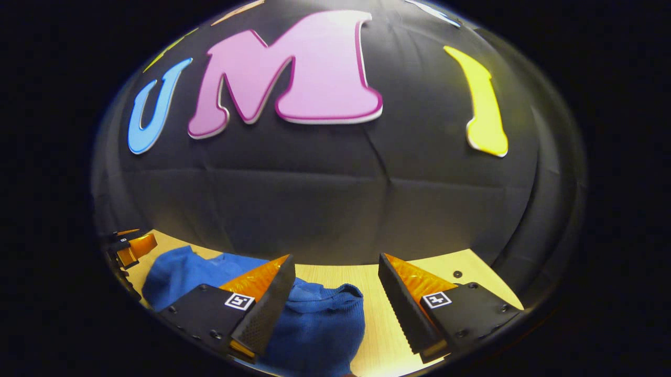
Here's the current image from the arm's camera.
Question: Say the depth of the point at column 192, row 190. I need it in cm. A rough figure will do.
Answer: I'd estimate 26 centimetres.

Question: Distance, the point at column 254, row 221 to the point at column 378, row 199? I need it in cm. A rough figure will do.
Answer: Straight line: 23 centimetres.

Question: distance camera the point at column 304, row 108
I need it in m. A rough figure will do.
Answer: About 0.21 metres from the camera.

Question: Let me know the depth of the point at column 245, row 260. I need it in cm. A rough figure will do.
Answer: The depth is 31 centimetres.

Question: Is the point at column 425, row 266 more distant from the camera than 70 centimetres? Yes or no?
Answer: no

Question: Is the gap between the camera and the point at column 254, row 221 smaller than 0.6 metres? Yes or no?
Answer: yes

